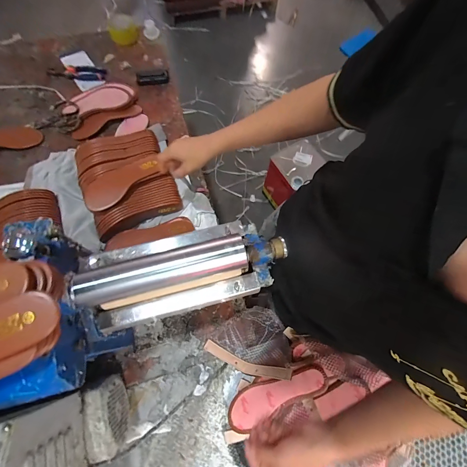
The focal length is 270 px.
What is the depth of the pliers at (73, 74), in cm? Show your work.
Opposite edges: (47, 72), (107, 73)
Actual span parallel to the image plane ≈ 20.6 cm
Apparent span = √((107 - 47)² + (73 - 72)²) = 60 px
Distance from the camera = focal length × actual span / apparent span = 270 × 20.6 / 60 = 92.7 cm
